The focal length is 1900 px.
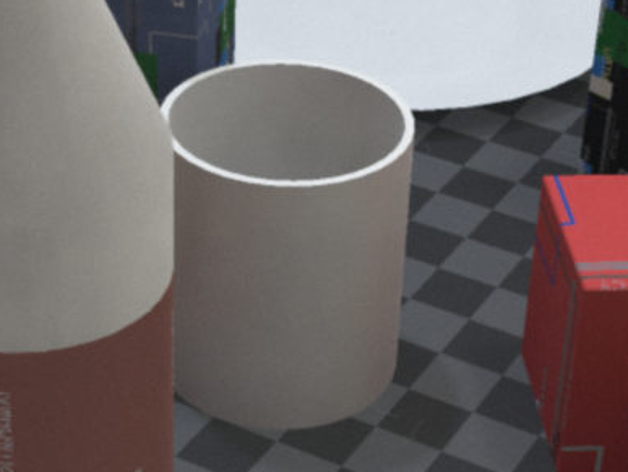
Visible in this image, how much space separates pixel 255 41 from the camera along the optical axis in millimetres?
914

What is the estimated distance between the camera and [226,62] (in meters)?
0.734

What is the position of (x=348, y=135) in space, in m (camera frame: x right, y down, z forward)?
(0.013, -0.037, 0.698)

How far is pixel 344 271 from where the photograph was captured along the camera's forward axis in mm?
643

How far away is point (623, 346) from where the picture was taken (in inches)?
24.74

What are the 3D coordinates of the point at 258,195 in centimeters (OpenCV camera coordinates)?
(-1.8, -1.3, 62.1)

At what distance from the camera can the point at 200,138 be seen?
69.0 centimetres

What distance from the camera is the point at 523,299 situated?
0.748 meters

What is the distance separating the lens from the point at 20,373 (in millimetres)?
460

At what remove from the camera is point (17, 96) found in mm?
432

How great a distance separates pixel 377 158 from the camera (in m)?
0.691
